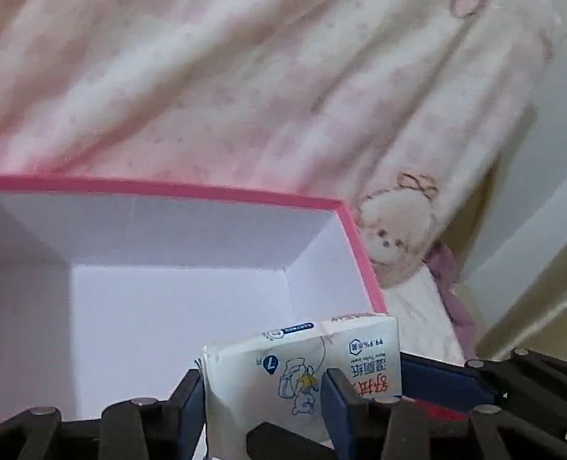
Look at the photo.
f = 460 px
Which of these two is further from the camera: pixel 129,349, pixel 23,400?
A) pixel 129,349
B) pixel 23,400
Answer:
A) pixel 129,349
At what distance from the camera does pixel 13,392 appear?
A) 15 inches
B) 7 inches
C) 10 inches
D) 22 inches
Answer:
C) 10 inches
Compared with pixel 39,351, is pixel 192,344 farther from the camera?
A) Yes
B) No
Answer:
A) Yes
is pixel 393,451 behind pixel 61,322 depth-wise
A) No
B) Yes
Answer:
A) No
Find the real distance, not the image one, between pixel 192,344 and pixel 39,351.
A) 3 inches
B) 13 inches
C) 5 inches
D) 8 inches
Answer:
C) 5 inches
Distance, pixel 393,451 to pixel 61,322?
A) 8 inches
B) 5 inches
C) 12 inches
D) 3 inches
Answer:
C) 12 inches
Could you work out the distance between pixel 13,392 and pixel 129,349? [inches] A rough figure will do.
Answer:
4 inches
